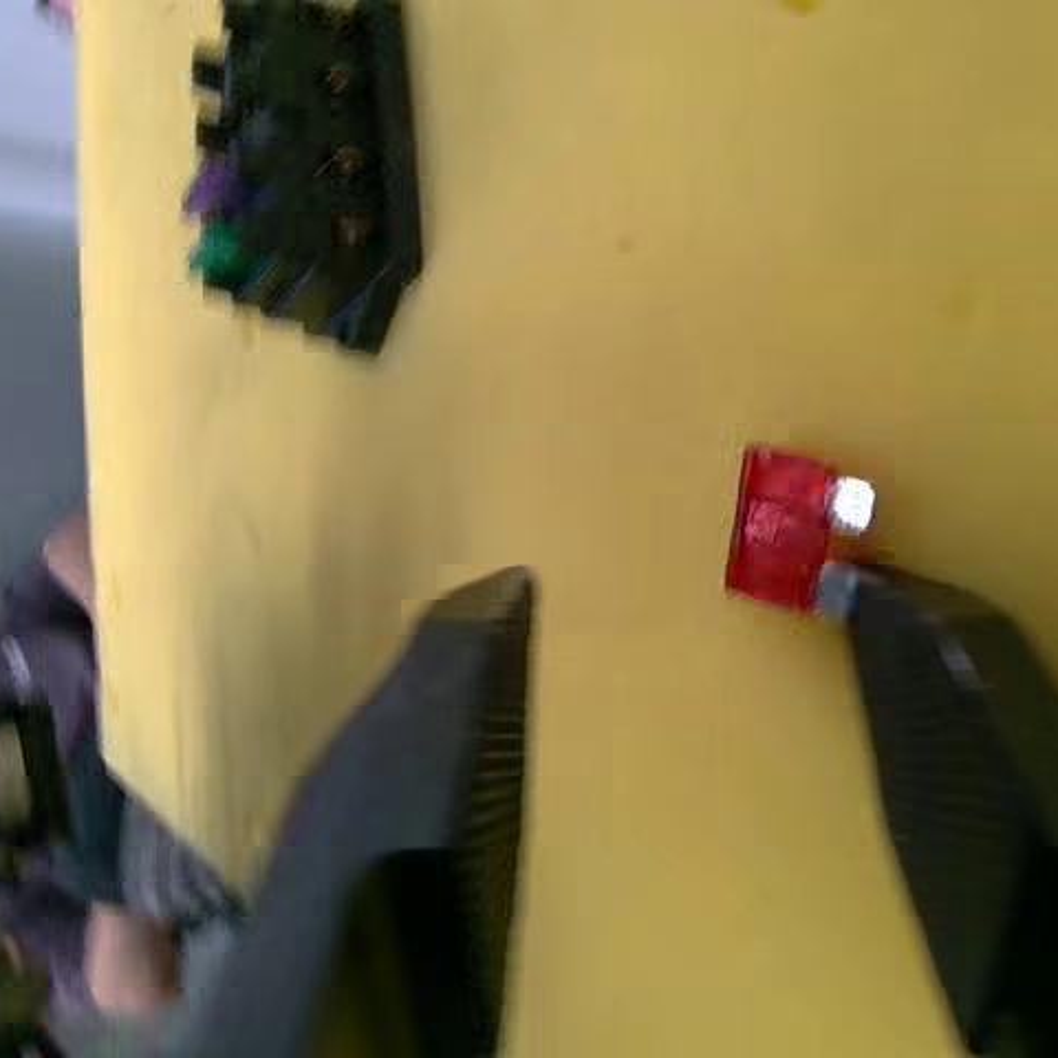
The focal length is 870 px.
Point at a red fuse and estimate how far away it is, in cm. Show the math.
Pixel: (796, 501)
Opposite edges: (778, 604), (814, 461)
Apparent size = sqrt((814 - 778)^2 + (604 - 461)^2) = 147 px
Actual size: about 1.7 cm
Distance = focal length * actual size / apparent size = 870 * 1.7 / 147 = 10.1 cm
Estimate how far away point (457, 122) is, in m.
0.159
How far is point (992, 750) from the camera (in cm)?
6.5
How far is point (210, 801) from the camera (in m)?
0.294
